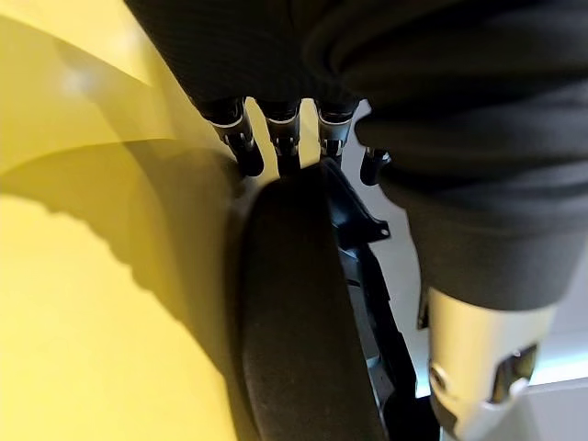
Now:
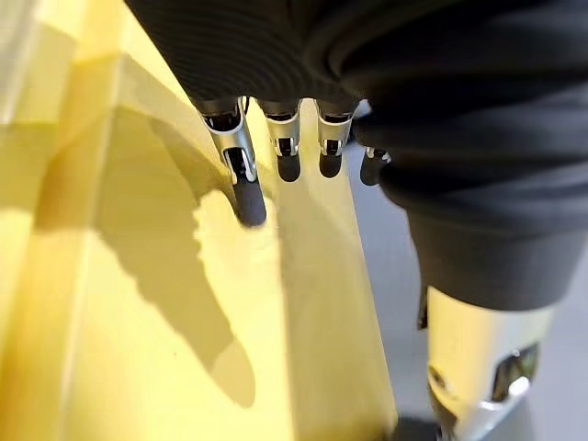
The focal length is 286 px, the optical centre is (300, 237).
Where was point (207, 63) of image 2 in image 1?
on the gripper
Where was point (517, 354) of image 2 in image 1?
on the gripper
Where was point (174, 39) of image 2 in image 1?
on the gripper
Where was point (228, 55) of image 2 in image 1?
on the gripper
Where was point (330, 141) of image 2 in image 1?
on the gripper
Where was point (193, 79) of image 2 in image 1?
on the gripper
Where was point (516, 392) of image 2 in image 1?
on the gripper
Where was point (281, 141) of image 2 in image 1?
on the gripper
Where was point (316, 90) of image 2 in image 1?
on the gripper
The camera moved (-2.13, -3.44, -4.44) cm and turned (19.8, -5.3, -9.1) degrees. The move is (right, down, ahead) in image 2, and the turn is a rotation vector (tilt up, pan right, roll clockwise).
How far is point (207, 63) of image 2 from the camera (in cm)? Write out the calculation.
Same point in image 1: it moves with the camera, so can't triangulate
Depth ≈ 7.3 cm
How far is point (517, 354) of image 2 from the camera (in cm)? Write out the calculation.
Same point in image 1: it moves with the camera, so can't triangulate
Depth ≈ 6.6 cm
